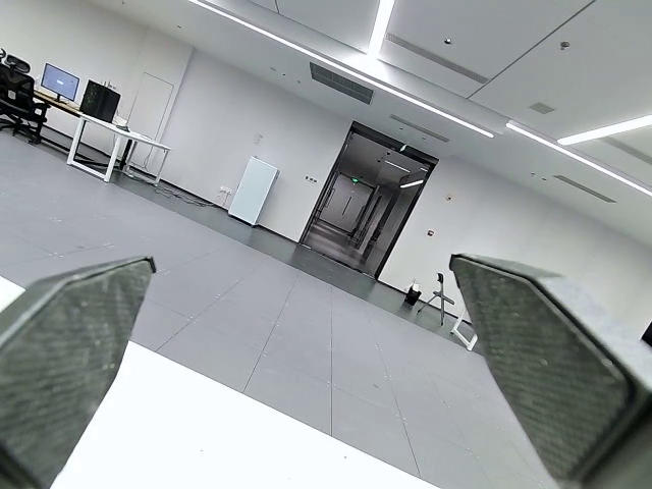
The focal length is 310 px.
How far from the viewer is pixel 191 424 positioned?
0.377 meters

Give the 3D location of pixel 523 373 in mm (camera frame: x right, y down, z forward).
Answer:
(43, 25, 65)

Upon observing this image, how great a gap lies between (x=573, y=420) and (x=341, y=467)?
448mm

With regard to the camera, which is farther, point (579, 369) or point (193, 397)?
point (193, 397)

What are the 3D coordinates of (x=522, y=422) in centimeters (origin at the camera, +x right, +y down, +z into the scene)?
(4.3, 3.6, 6.7)

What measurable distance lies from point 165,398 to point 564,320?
1.484ft

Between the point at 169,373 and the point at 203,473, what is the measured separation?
6.25 inches

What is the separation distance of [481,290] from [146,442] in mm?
389

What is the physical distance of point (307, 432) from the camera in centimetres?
45.1

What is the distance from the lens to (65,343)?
0.193 ft

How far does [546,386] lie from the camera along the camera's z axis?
0.059 m

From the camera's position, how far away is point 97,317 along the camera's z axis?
2.70 inches

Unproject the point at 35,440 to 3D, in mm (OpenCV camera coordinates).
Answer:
(-49, 32, 52)

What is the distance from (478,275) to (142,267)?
0.301ft

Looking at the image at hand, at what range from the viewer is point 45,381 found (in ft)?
0.178

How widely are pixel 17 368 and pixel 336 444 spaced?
1.585ft

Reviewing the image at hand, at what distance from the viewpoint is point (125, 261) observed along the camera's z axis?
0.266ft

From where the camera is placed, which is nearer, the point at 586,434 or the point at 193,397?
the point at 586,434

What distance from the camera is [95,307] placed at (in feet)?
0.224

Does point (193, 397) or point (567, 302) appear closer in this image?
point (567, 302)

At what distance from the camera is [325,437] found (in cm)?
45.5
